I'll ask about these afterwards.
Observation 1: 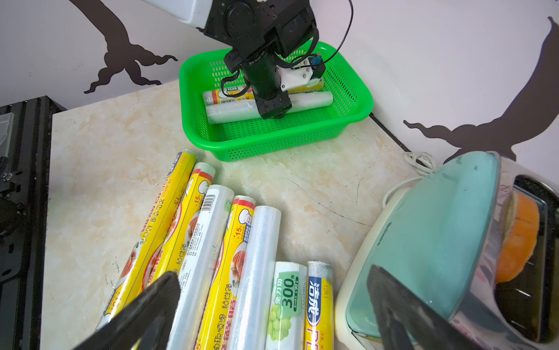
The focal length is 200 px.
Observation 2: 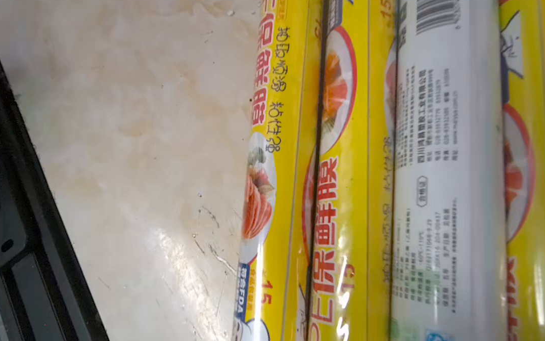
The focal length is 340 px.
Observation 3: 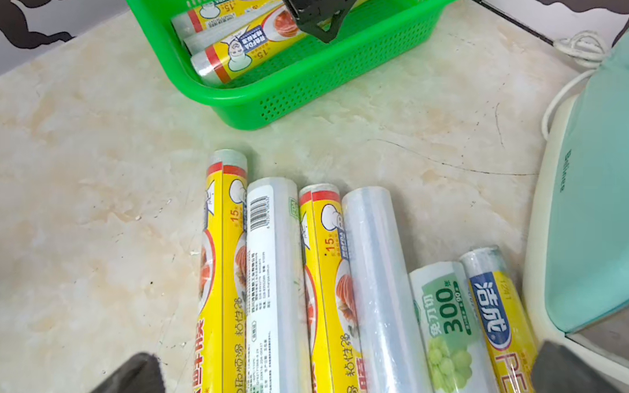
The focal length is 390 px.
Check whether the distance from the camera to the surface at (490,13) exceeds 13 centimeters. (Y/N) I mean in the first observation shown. Y.
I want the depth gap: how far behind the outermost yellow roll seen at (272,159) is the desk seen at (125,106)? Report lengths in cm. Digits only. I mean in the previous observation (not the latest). 6.9
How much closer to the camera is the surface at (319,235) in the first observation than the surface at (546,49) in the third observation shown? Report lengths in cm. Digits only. 13.2
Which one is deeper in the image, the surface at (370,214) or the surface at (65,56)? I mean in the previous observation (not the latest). surface at (65,56)
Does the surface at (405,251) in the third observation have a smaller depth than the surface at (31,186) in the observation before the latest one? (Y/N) N.
